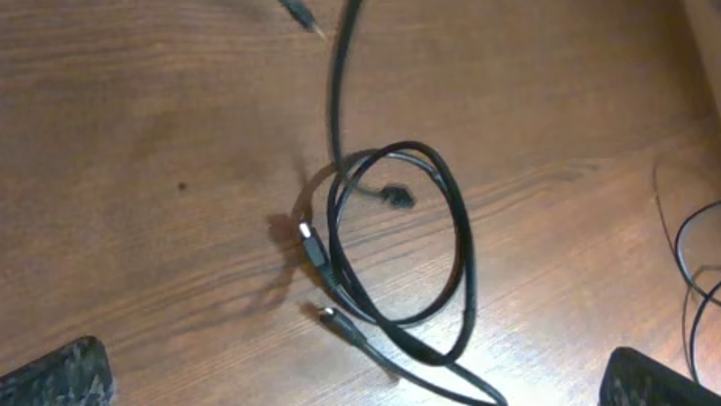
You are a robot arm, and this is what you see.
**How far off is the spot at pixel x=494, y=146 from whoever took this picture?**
I'd estimate 47.9 centimetres.

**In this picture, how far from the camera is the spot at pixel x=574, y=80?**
Somewhere near 56.9 centimetres.

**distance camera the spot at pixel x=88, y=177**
Its depth is about 29.0 centimetres.

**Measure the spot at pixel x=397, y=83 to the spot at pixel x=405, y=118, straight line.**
About 3.0 centimetres apart.

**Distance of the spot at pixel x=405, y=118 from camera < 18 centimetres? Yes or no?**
no

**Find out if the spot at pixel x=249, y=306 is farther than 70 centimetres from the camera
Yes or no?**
no

